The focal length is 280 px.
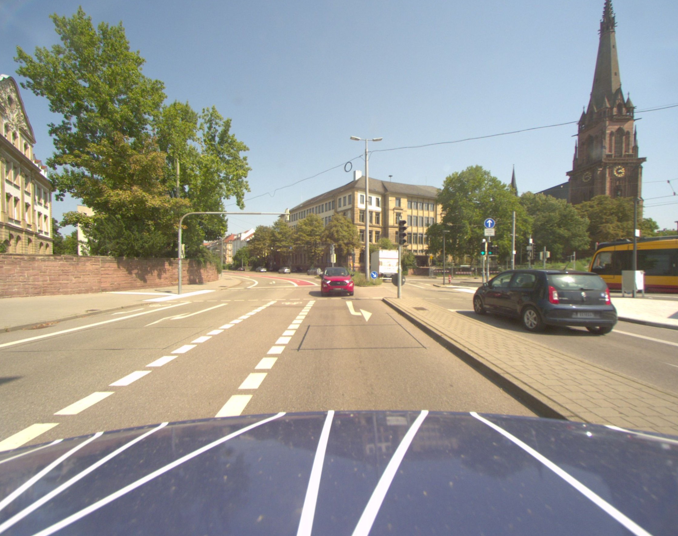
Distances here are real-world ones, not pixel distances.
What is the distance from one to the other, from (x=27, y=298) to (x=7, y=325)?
8.57 meters

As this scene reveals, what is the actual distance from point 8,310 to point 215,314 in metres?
8.35

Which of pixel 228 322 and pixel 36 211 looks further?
pixel 36 211

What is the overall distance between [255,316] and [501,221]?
179ft

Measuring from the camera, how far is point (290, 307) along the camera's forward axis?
11.8 m

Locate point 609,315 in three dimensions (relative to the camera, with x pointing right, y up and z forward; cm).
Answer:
(499, -89, 525)

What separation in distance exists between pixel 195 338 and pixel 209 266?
971 inches

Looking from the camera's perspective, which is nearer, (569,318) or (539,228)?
(569,318)

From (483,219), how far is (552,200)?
1549cm

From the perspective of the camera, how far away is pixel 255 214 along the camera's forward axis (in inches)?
745

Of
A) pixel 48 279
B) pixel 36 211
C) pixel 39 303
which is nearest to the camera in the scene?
pixel 39 303

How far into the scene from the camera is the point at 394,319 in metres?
8.99

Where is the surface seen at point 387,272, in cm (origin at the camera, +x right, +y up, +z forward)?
(463, -43, 2709)

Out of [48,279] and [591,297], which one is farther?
[48,279]

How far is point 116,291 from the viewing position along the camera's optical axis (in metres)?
17.9

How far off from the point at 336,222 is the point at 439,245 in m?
21.2

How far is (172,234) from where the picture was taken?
24645 millimetres

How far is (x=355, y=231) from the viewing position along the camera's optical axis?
55.7 metres

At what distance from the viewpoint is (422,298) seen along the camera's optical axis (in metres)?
15.3

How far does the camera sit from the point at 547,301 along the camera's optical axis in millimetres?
6071

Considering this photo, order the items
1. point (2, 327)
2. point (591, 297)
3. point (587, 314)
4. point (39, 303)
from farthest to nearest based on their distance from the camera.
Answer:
1. point (39, 303)
2. point (2, 327)
3. point (591, 297)
4. point (587, 314)

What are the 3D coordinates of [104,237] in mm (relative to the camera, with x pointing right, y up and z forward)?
(-14579, 1883, 16793)

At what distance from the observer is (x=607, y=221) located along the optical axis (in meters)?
65.0
